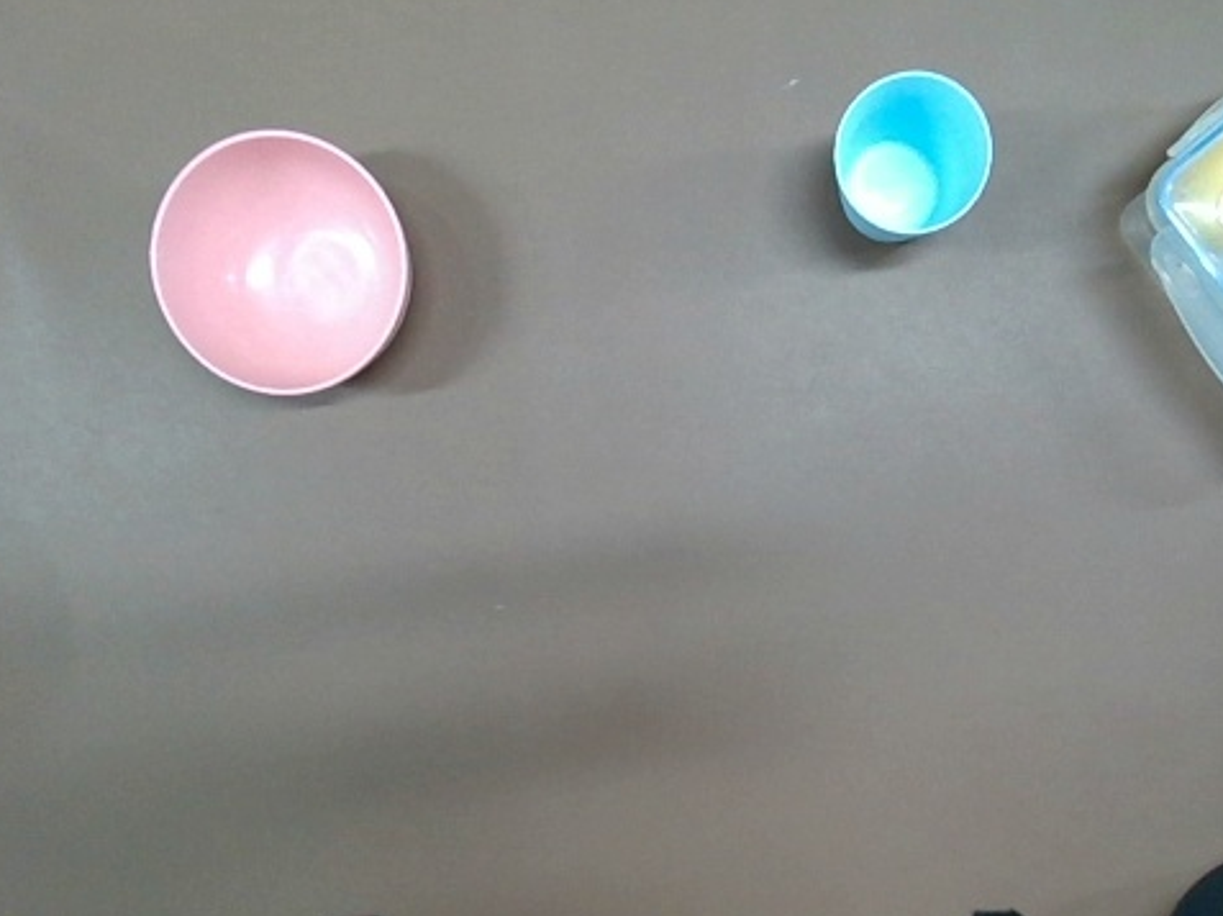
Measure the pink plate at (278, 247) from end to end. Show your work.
Actual size ≈ 13.7 cm
Edge pixels: (191, 350), (367, 174)
Size in the image = sqrt((367 - 191)^2 + (350 - 174)^2) = 249 px
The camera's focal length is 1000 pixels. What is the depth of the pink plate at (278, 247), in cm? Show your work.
Depth = focal length * actual size / size in the image = 1000 * 13.7 / 249 = 55.0 cm
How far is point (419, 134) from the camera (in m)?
0.56
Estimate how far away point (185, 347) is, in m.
0.58
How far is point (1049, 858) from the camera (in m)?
0.62
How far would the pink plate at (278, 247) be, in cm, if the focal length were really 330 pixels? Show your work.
Depth = focal length * actual size / size in the image = 330 * 13.7 / 249 = 18.2 cm
